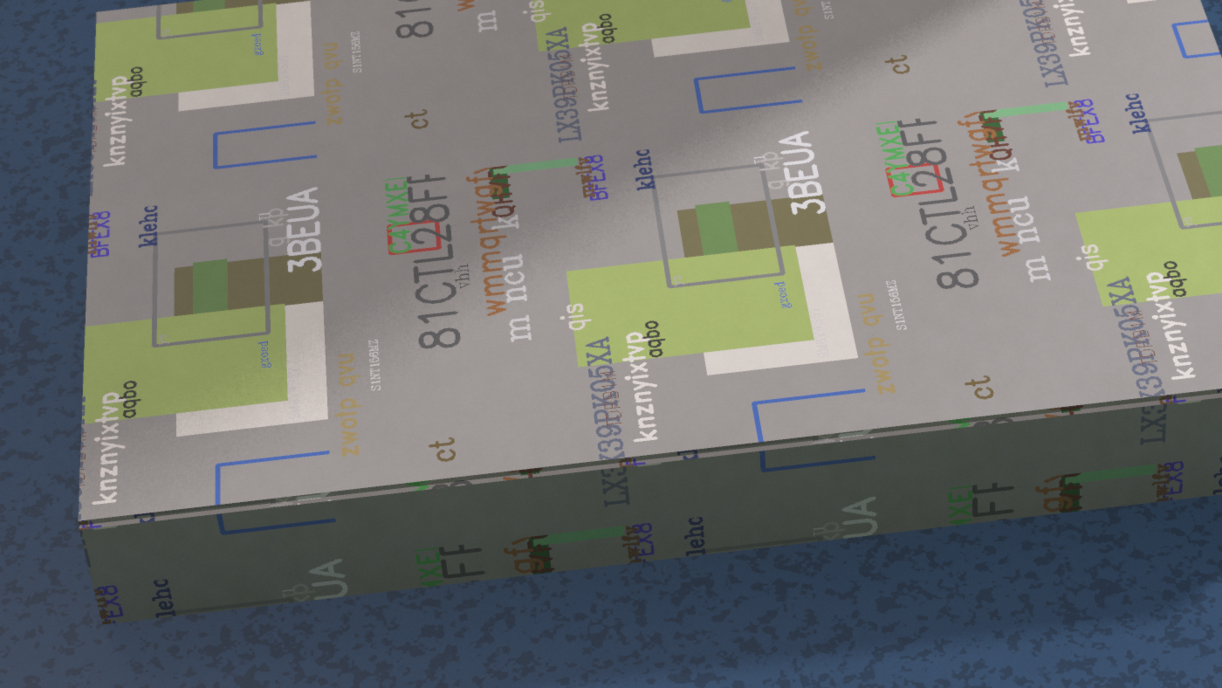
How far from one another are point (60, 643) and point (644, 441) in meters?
0.099

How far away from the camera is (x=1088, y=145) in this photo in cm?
59.0

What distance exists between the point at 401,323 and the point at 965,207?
97 mm

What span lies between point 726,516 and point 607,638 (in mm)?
28

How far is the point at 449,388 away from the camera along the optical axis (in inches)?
21.89

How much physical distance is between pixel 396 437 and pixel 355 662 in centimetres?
3.6

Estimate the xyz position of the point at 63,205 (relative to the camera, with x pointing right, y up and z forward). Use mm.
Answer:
(-101, 25, 634)

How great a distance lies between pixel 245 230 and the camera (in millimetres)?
590

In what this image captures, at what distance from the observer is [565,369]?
1.828 feet

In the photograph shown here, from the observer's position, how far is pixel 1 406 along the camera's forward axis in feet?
1.950

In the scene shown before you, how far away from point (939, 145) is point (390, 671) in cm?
13.5

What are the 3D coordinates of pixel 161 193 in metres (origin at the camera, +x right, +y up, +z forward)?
(-0.078, 0.026, 0.599)

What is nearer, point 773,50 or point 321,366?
point 321,366

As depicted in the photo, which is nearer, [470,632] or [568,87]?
[470,632]

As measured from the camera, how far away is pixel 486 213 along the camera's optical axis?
1.930 feet

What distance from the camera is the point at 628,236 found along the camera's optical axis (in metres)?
0.581

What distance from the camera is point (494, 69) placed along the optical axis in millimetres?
618

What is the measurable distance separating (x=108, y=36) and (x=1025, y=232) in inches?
6.94

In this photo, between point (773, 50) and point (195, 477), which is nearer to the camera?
point (195, 477)

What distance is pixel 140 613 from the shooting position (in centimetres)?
55.2

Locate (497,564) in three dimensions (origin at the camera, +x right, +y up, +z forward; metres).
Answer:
(-0.018, -0.035, 0.552)
